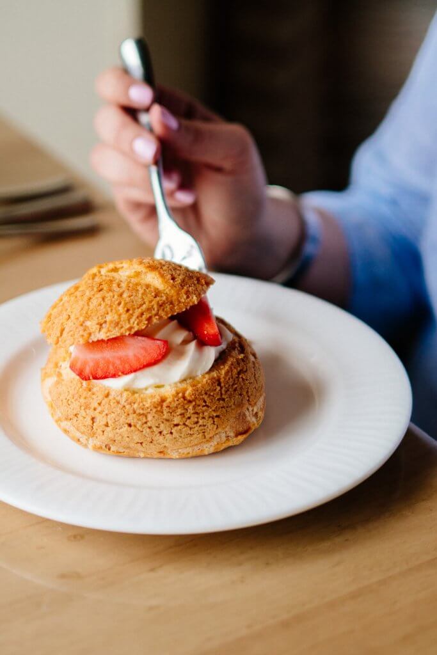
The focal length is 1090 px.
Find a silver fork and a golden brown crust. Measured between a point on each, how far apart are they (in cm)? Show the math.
Silver fork: pixel (167, 225), depth ~ 56.3 cm
Golden brown crust: pixel (162, 407), depth ~ 42.6 cm
Offset across the image ~ 8.4 cm
Depth offset = 56.3 - 42.6 = 13.7 cm
Total distance = sqrt(offset across the image**2 + depth offset**2) = sqrt(8.4**2 + 13.7**2) = 16.1 cm
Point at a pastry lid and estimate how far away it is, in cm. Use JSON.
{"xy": [121, 299], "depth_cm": 42.9}
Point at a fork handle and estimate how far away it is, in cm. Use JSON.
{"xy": [144, 74], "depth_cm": 58.4}
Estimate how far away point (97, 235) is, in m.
0.63
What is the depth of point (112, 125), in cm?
58.7
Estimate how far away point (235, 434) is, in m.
0.43
